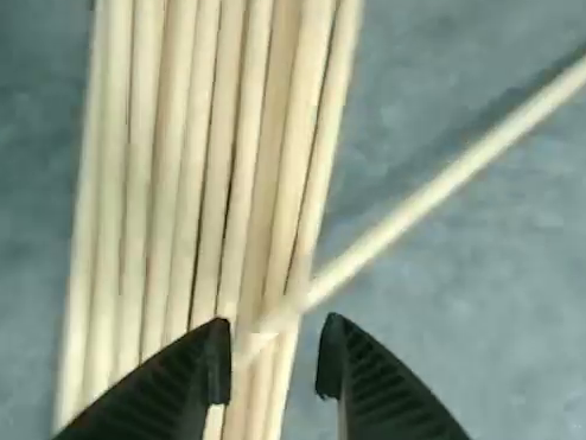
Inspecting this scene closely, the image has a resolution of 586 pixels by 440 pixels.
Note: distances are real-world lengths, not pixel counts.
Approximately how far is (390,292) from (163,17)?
0.098m

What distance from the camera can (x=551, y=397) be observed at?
165 millimetres

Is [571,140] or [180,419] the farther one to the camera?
[571,140]

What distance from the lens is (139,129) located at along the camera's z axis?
14.0 cm

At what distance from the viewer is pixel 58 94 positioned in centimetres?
14.0

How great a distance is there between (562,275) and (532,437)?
5.0cm

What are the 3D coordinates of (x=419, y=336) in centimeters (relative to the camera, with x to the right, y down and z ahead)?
(3.7, 3.4, 15.8)

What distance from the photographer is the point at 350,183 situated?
154 millimetres

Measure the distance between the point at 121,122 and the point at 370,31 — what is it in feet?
0.240

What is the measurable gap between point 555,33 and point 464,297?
0.081 meters

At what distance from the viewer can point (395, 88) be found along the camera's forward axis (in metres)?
0.154

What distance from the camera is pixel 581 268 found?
0.165 metres

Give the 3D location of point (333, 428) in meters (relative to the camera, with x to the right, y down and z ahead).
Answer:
(0.012, 0.061, 0.156)

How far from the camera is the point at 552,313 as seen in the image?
164mm

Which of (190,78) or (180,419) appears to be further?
(190,78)

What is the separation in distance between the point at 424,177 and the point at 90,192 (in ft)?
0.304

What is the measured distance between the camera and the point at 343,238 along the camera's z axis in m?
0.154

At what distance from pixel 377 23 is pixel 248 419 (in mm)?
117

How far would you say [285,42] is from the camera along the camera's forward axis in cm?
14.6

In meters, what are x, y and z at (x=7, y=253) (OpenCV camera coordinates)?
(-0.076, 0.009, 0.140)

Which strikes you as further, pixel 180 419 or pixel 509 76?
pixel 509 76
